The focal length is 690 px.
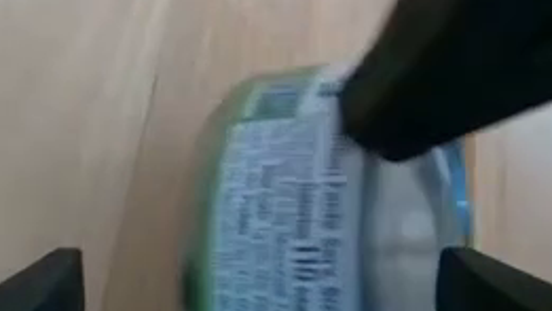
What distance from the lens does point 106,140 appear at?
0.470 feet

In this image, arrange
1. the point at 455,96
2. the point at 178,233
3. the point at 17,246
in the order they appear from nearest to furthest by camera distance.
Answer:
the point at 455,96
the point at 17,246
the point at 178,233

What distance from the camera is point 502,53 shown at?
0.10 m

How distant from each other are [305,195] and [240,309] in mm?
21

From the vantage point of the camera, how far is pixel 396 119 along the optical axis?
0.339ft

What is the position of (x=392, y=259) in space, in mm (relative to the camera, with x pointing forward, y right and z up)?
(114, 18, -17)

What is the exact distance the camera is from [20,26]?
13.5 centimetres

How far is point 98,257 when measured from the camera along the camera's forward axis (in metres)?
0.14

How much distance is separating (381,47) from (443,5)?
0.01 m

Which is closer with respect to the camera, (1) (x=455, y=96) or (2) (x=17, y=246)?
(1) (x=455, y=96)

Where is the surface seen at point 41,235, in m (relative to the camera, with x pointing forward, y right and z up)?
(0.127, -0.045, -0.015)

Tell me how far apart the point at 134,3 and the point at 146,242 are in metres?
0.06

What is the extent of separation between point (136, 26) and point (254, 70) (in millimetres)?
37

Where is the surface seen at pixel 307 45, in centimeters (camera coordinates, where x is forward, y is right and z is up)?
(20.0, 0.8, 3.1)

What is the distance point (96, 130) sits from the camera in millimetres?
142

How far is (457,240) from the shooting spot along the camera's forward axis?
0.467ft

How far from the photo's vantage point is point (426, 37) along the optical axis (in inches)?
3.81

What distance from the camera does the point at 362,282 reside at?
104 millimetres

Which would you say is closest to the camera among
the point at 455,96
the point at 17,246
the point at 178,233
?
the point at 455,96

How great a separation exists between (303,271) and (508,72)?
0.133 ft

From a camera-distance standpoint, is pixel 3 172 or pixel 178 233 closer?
pixel 3 172

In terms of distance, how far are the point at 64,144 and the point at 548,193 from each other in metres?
0.21

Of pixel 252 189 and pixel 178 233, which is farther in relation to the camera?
pixel 178 233
